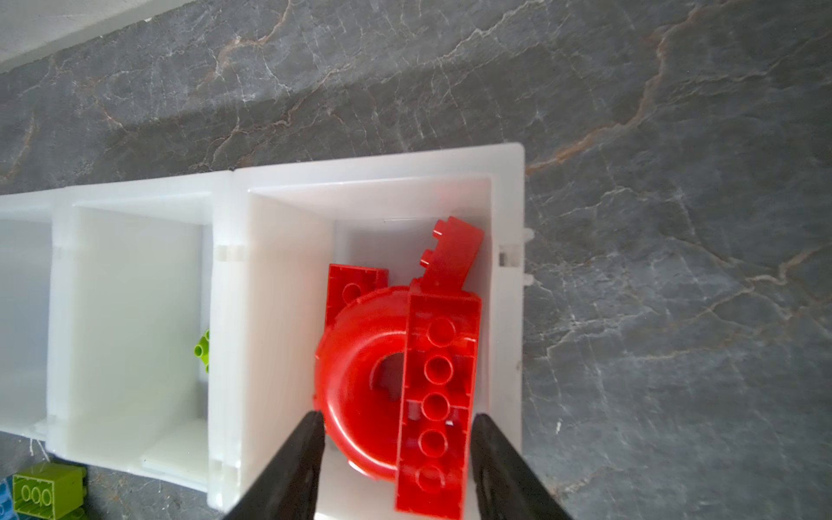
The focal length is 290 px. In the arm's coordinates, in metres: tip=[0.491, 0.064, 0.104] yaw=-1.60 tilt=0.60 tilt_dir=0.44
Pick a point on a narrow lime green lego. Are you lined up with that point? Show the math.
Narrow lime green lego: pixel (200, 351)
Where the gripper would land if it went straight down: (411, 401)
Offset right in the image: about -0.174 m
Offset up in the image: about -0.005 m (measured parallel to the ground, though from here the point appears above the landing spot)
Image right, in the arm's axes = (cos(yaw), sin(yaw)) = (cos(-1.60), sin(-1.60)) = (-0.029, -1.000)
Image up, in the arm's axes = (-sin(yaw), cos(yaw)) = (1.000, -0.029)
Move = offset right * image right + offset up * image up = -0.174 * (-0.029, -1.000) + (-0.005) * (1.000, -0.029) = (0.000, 0.174) m
New position = tip + move = (0.491, 0.064) + (0.000, 0.174) = (0.491, 0.238) m
Length of the move = sqrt(0.000^2 + 0.174^2) = 0.174 m
Lined up (within 0.02 m)? 0.174 >= 0.02, so no
